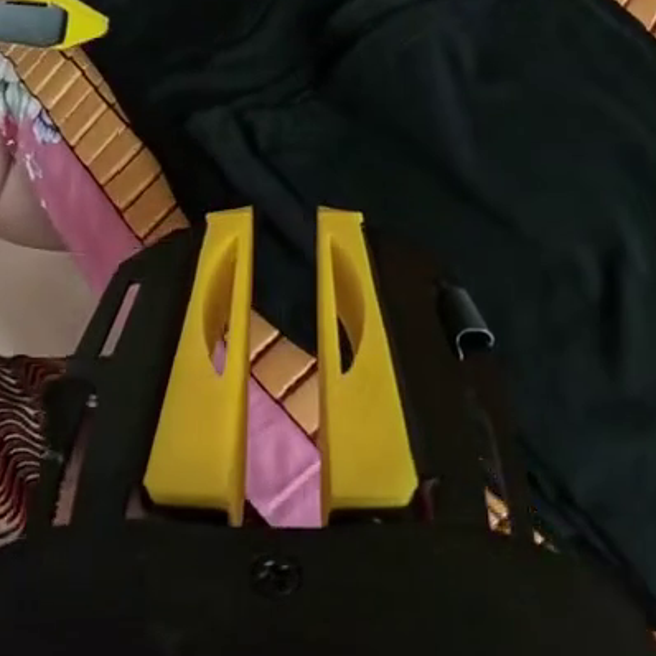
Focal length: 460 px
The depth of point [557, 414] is 22.3 centimeters.
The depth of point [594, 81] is 22.2 centimeters.
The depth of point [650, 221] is 21.7 centimeters.
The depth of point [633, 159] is 21.8 centimeters.
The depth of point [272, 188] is 24.9 centimeters.
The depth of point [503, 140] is 23.1 centimeters.
